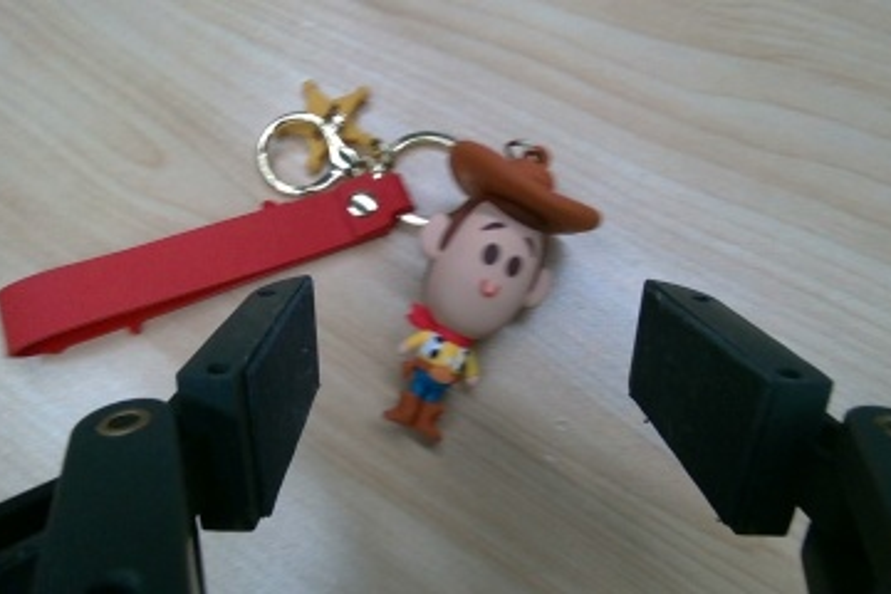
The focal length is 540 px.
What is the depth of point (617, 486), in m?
0.135
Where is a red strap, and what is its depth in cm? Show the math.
Location: (92, 298)
Endpoints: (3, 327), (410, 203)
Size in the image = √((410 - 3)² + (327 - 203)²) = 425 px
Physical size ≈ 10.6 cm
Distance from the camera = focal length · physical size / size in the image = 540 · 10.6 / 425 = 13.5 cm
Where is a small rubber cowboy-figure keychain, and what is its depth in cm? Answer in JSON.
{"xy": [486, 241], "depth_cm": 12.8}
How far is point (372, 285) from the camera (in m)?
0.147
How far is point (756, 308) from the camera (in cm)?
14.9
